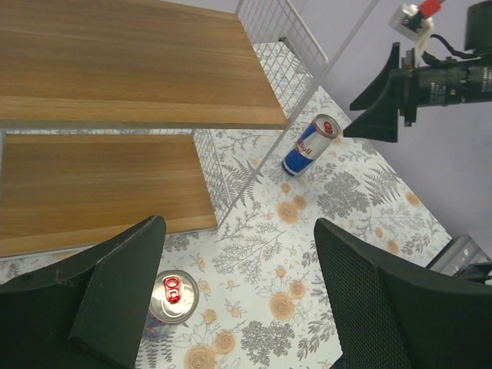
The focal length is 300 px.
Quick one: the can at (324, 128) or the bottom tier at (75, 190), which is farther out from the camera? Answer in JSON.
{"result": "can"}
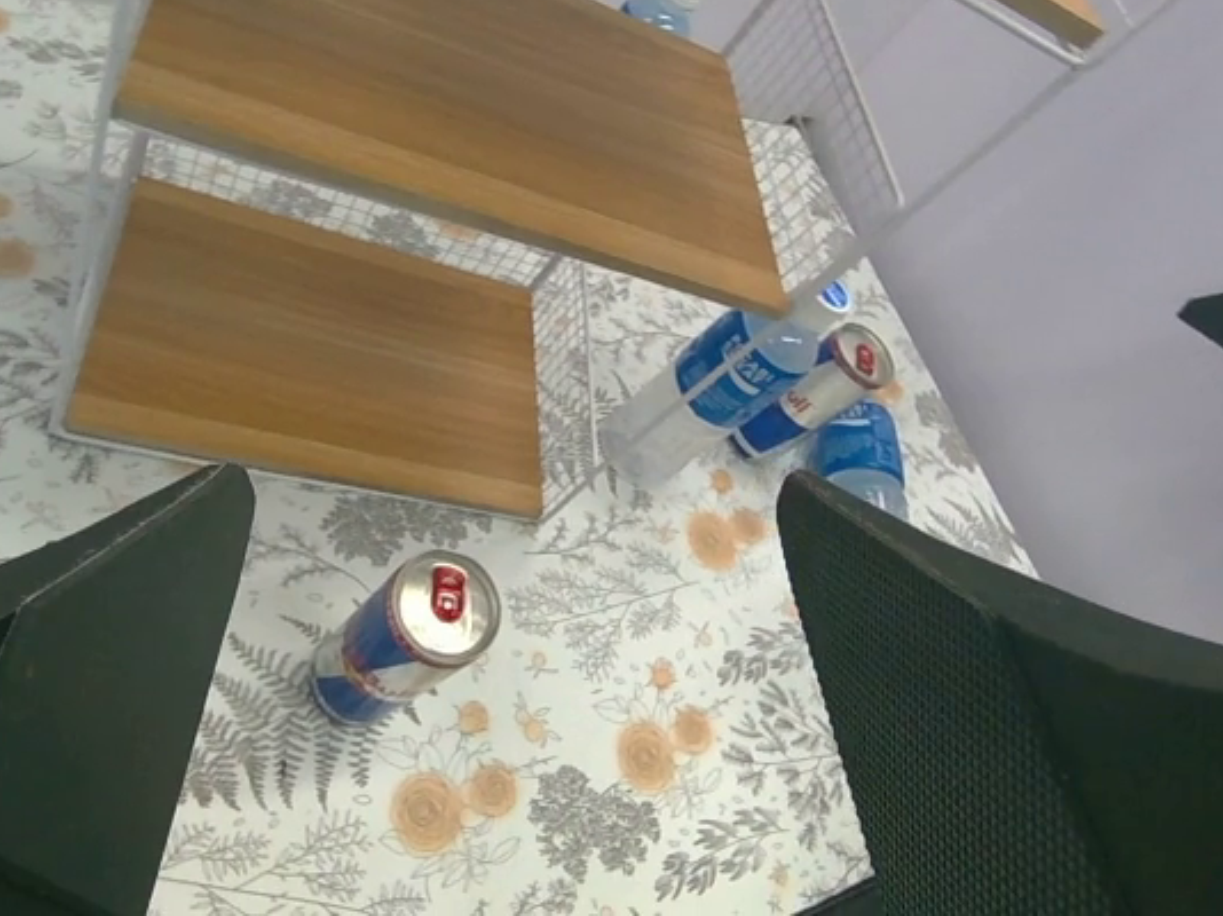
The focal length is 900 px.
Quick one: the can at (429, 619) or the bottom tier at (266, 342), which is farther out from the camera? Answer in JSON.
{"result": "bottom tier"}
